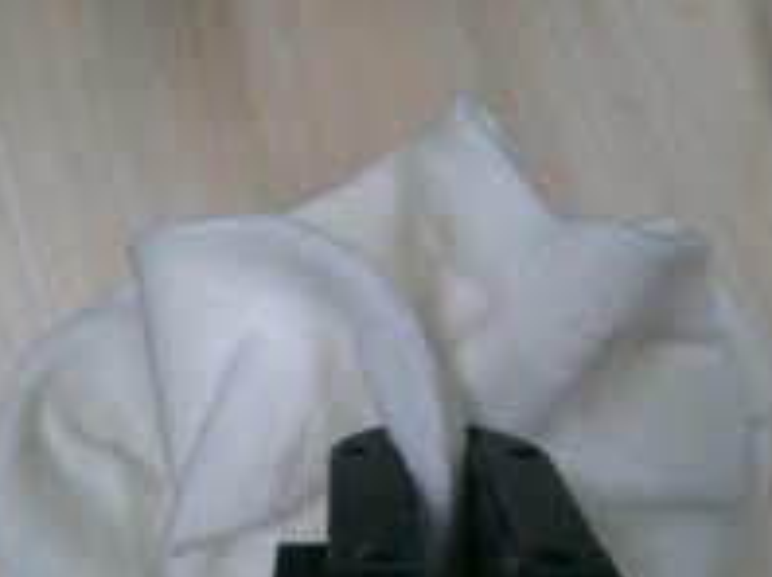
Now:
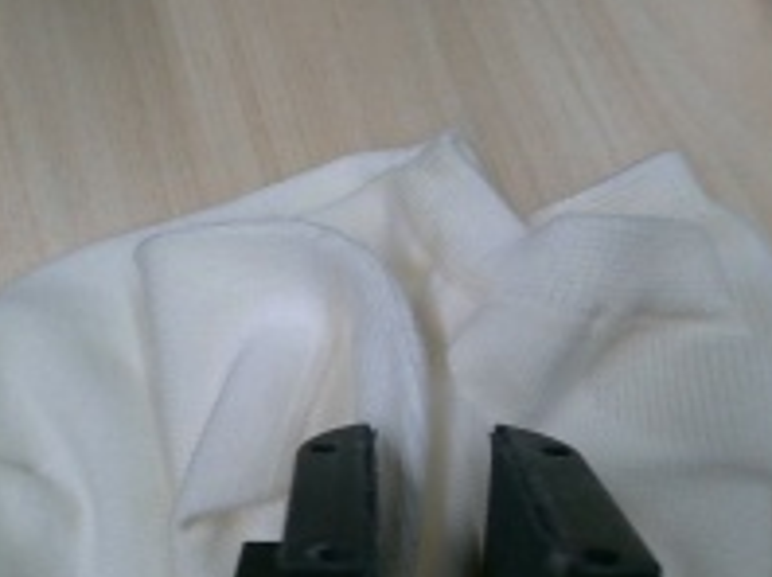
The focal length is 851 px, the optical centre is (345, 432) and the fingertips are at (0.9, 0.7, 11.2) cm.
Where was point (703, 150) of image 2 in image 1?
[698, 202]
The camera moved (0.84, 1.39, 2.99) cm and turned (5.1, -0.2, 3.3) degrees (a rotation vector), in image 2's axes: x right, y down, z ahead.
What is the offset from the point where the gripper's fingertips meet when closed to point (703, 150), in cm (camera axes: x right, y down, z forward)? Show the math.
Same point in image 1: (698, 202)
Lens distortion: small
Without the rotation = (698, 202) rotated by (-5.1, 0.2, -3.3) degrees = (683, 262)
Disparity in y = 262 - 150 = 112 px
Pixels from centre = 262 - 432 = -170 px
Depth = (focal length * move down - pixels from centre * move ahead) / disparity = (851 * 1.39 - (-170) * 2.99) / 112 = (1182.89 - (-508.3)) / 112 = 1691.19 / 112 = 15.1 cm
Right of the camera = (x - centre x) * depth / focal length = (703 - 345) * 15.1 / 851 = 6.4 cm
Down from the camera = (y - centre y) * depth / focal length = (150 - 432) * 15.1 / 851 = -5.0 cm
From the fingertips = (right, down, depth) - fingertips = (6.4, -5.0, 15.1) - (0.9, 0.7, 11.2) = (5.5, -5.7, 3.9) cm
Is that point where the fingertips would close? no
